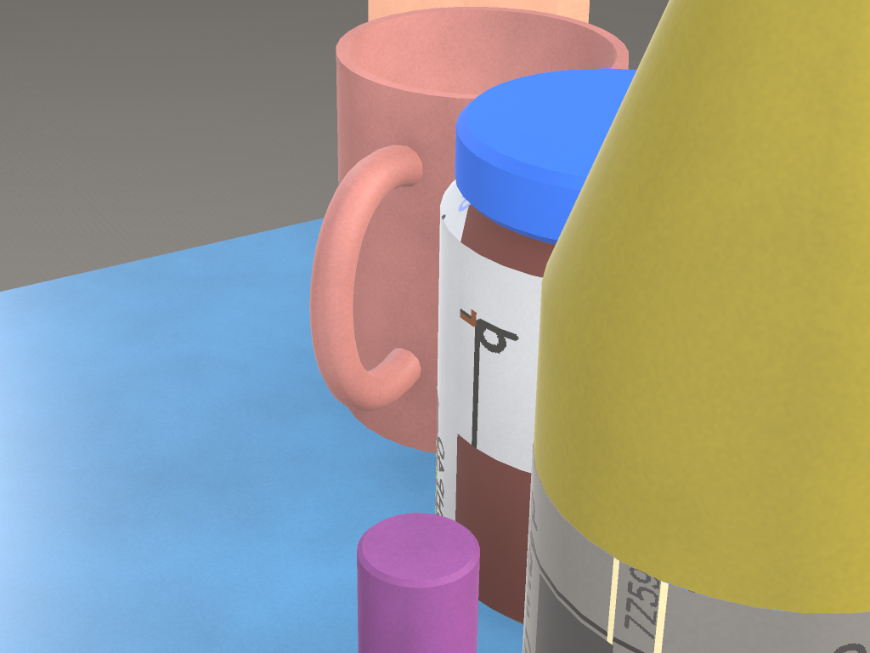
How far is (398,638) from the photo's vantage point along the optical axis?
301mm

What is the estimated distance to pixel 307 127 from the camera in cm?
309.7

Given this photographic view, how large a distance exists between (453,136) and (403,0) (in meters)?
1.782

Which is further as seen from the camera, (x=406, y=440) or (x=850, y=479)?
(x=406, y=440)

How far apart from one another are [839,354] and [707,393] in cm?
1.4

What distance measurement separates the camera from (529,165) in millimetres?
293

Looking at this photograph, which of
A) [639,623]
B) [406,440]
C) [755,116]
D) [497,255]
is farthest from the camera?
[406,440]

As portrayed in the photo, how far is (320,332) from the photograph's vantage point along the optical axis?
356 millimetres

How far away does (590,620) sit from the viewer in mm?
182

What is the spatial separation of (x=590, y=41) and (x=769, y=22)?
258mm

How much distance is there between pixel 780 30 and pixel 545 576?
2.89 inches

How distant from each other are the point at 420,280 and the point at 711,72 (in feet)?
0.749

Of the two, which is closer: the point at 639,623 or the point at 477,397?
the point at 639,623

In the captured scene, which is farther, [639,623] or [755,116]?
[639,623]

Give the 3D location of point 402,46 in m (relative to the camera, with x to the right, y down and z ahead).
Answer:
(-0.009, -0.075, 0.417)

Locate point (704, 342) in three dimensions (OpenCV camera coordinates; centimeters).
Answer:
(2.8, 0.2, 15.8)

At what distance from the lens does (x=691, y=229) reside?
15.9 cm

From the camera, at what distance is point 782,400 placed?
15.6cm

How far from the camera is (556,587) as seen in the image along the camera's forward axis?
18.7 cm

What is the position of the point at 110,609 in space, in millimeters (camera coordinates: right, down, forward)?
(-72, 63, 346)

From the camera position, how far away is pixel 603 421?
0.555 feet

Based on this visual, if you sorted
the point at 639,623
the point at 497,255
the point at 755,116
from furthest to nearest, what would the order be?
1. the point at 497,255
2. the point at 639,623
3. the point at 755,116
